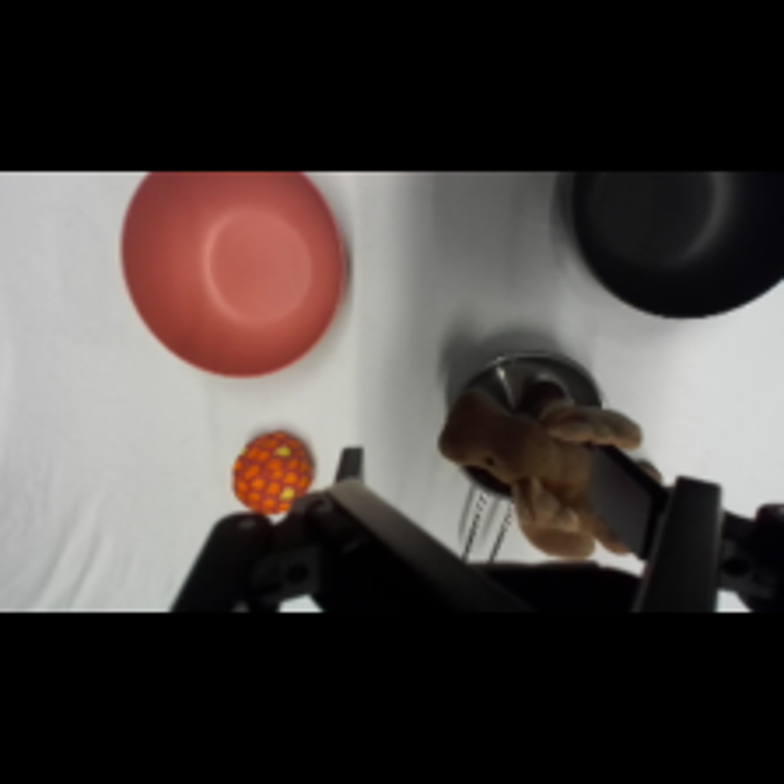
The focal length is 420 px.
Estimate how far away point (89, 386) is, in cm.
41.8
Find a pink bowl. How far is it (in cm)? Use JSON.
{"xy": [232, 267], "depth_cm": 37.9}
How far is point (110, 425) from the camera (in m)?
0.428
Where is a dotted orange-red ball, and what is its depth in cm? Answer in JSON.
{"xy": [274, 474], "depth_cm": 37.7}
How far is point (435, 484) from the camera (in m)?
0.426
